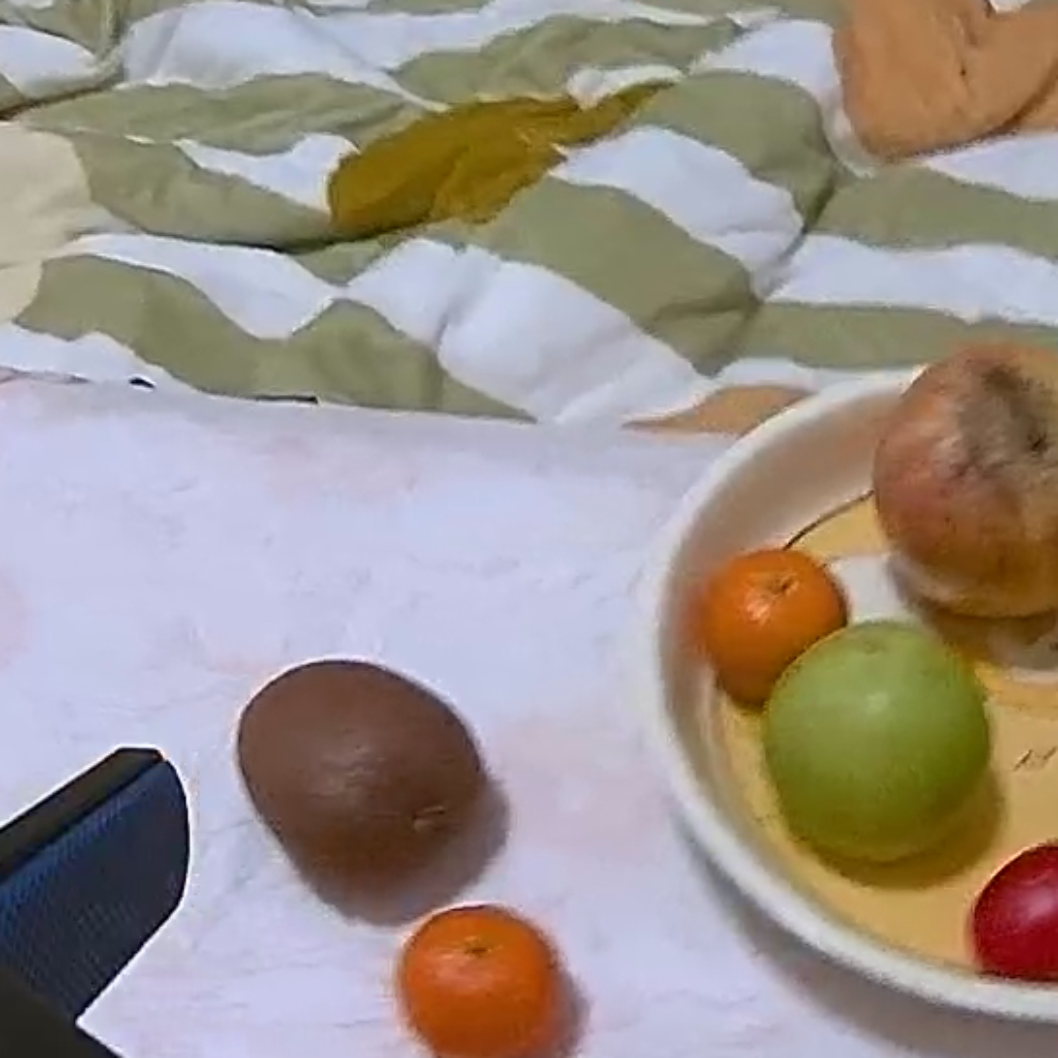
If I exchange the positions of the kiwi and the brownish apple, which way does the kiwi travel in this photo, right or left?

right

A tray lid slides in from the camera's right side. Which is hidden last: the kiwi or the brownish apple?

the kiwi

